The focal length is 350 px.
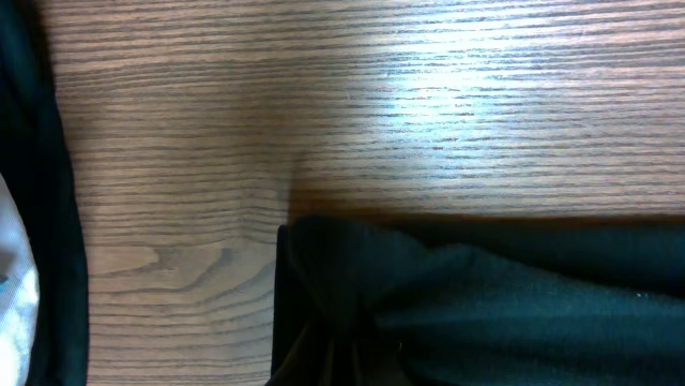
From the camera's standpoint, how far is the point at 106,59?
0.514 feet

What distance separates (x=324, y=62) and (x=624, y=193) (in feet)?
0.501

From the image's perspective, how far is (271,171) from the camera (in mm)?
168

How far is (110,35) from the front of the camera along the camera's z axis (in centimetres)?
15.4

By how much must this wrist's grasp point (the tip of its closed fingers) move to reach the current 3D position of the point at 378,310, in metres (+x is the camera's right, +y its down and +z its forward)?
(0.018, 0.024, 0.078)

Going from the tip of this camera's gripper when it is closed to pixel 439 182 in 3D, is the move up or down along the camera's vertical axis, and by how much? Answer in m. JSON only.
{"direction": "up", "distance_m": 0.039}

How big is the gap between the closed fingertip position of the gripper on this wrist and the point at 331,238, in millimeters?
75

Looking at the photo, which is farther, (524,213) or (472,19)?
(524,213)

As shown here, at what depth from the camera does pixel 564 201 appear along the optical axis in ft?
0.541

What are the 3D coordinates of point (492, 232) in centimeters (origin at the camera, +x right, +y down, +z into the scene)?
(7.3, 1.9, 16.9)

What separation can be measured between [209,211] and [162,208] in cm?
2.4

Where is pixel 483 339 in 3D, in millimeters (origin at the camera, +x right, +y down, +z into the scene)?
(72, 75, 179)

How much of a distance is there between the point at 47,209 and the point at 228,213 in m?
0.087

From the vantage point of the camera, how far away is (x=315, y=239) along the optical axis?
0.559ft

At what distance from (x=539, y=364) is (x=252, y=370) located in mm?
159

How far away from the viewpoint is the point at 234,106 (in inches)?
6.30

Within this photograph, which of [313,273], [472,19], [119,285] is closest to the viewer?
[472,19]

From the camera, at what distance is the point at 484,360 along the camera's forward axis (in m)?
0.183

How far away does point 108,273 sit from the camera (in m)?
0.188

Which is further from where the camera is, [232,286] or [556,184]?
[232,286]

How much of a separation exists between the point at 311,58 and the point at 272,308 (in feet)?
0.425

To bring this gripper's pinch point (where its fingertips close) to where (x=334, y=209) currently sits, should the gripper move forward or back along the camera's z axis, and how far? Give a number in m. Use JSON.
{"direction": "forward", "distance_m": 0.076}

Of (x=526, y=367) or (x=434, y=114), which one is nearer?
(x=434, y=114)

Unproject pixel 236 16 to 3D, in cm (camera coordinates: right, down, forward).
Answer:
(-4.6, -7.6, 14.9)

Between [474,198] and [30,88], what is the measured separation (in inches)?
8.12

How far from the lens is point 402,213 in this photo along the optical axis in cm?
17.1

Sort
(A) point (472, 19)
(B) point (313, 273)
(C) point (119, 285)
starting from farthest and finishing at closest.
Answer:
(C) point (119, 285) > (B) point (313, 273) > (A) point (472, 19)
